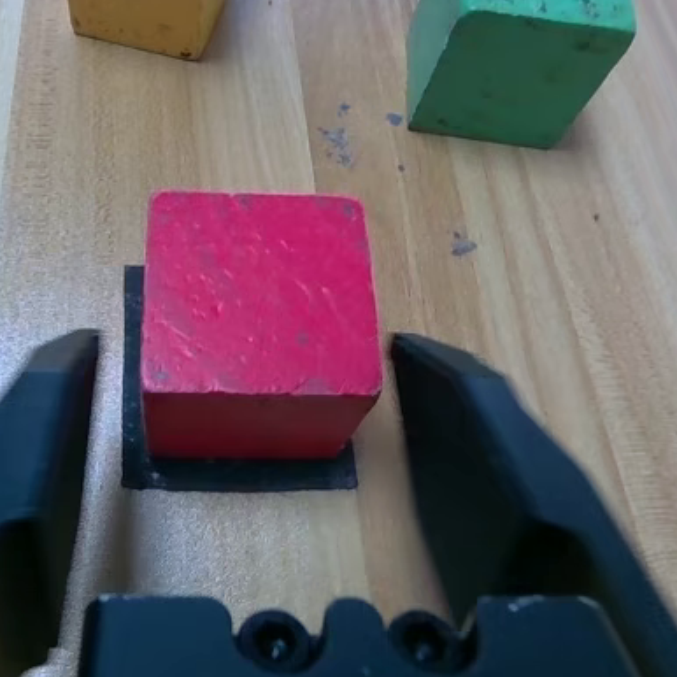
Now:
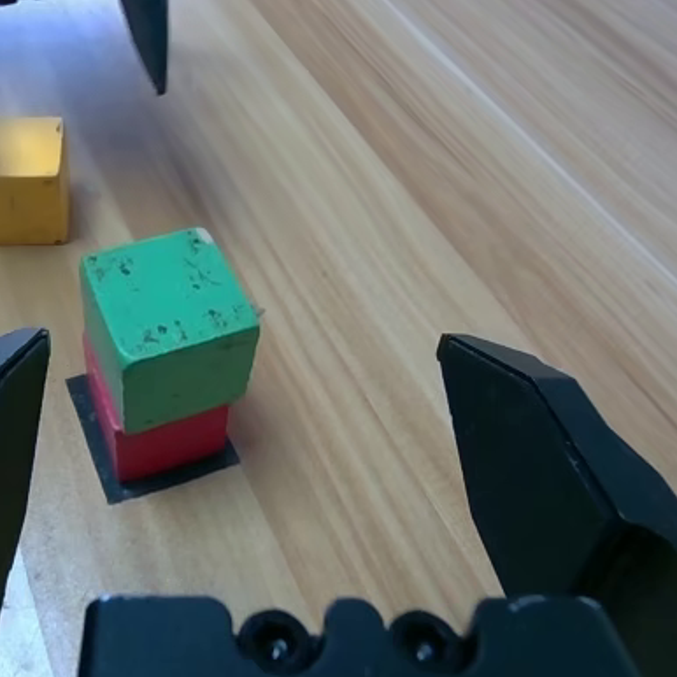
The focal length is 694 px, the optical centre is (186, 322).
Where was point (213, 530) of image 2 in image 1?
[271, 591]
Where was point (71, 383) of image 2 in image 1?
[128, 274]
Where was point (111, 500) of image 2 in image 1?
[129, 482]
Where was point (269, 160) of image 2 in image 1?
hidden
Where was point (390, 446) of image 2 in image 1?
hidden
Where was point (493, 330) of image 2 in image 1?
out of view
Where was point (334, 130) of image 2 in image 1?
out of view
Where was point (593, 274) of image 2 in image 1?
out of view
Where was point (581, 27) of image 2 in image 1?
out of view
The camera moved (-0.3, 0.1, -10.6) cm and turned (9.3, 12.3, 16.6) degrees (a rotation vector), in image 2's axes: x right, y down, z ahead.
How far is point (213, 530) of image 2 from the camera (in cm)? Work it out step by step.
Same point in image 1: (271, 591)
Lens distortion: small
Corrected for the turn = (271, 591) rotated by (-9.3, -12.3, -16.6) degrees = (219, 707)
Disparity in y = 707 - 530 = 177 px
Pixels from centre = 707 - 322 = 385 px
Depth = (focal length * move down - pixels from centre * move ahead) / disparity = (694 * 0.1 - 385 * (-10.6)) / 177 = (69.4 - (-4081)) / 177 = 4150.4 / 177 = 23.4 cm
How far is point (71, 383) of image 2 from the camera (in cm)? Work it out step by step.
Same point in image 1: (128, 274)
Lens distortion: small
Corrected for the turn = (128, 274) rotated by (-9.3, -12.3, -16.6) degrees = (-21, 428)
Disparity in x = -21 - 71 = -92 px
Pixels from centre = -21 - 186 = -207 px
Depth = (focal length * move right - pixels from centre * move ahead) / disparity = (694 * (-0.3) - (-207) * (-10.6)) / (-92) = (-208.2 - 2194.2) / (-92) = -2402.4 / (-92) = 26.1 cm
